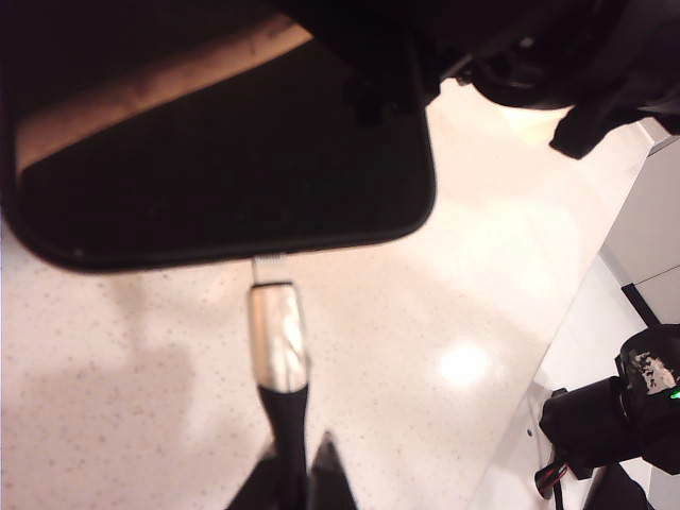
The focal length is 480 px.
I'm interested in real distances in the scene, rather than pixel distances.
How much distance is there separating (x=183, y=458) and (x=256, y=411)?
1.25 inches

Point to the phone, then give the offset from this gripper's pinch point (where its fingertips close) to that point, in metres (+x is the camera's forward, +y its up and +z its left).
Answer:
(223,160), offset (-0.012, 0.054, 0.012)

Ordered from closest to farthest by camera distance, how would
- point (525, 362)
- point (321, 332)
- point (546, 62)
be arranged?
point (546, 62) < point (321, 332) < point (525, 362)

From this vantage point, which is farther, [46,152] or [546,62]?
[546,62]

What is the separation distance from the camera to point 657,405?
0.32 metres

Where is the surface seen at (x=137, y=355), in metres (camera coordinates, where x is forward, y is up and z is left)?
(0.166, -0.034, 0.073)

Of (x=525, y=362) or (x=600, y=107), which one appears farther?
(x=525, y=362)

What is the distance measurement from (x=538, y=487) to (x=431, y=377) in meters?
0.17

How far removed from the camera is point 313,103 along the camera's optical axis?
0.09 m

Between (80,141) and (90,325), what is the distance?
0.350ft

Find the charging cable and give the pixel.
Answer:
(287, 420)

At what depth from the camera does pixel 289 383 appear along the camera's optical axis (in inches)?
3.47

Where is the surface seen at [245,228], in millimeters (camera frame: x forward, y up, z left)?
(82, 5, 18)

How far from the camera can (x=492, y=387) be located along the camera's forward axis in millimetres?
282

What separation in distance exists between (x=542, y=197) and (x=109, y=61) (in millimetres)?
471

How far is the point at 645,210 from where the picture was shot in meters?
2.22

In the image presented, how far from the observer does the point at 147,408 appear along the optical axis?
0.525ft

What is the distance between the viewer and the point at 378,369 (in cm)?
23.3

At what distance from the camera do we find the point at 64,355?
15.2cm
